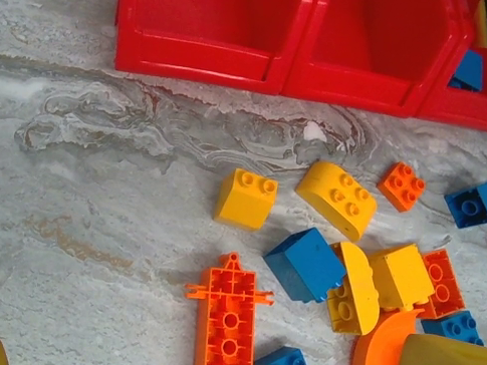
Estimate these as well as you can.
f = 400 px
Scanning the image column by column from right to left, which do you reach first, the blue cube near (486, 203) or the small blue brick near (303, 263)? the blue cube
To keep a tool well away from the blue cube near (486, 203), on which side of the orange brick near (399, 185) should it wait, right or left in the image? left
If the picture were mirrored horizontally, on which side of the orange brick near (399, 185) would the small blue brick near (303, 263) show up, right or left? right
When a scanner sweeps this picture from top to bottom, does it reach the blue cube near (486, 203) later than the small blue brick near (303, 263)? no
